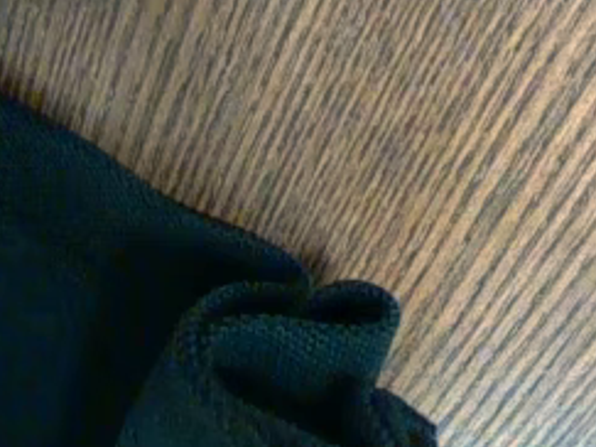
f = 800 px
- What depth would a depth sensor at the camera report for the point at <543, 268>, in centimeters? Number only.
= 10.5
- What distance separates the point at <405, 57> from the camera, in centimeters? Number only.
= 9.9
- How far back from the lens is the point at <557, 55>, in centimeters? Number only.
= 9.3
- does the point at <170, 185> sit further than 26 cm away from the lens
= no
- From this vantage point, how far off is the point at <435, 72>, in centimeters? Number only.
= 9.9
